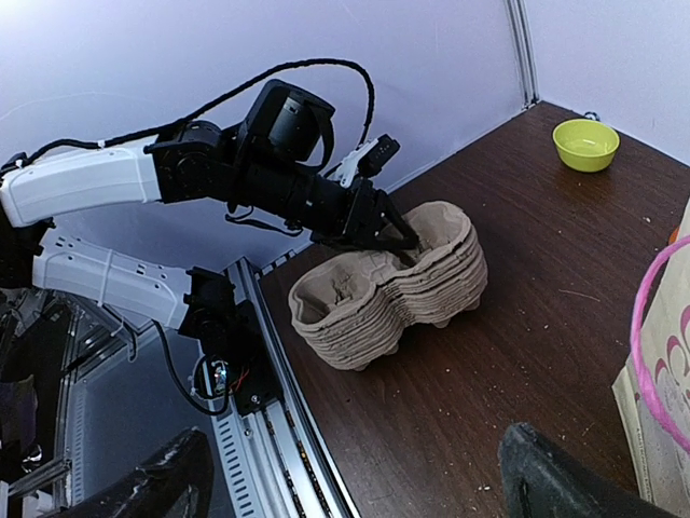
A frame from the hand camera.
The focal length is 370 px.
Q1. Find the distance between the spot at pixel (463, 397) and the spot at pixel (584, 358). (in centimeters)
A1. 14.4

Q2. Find the distance between the spot at pixel (154, 424) and the spot at pixel (447, 444). (in centimeters)
A2. 44.6

Q3. Find the distance between the spot at pixel (45, 317) and the spot at pixel (585, 319). (in centimeters)
A3. 139.8

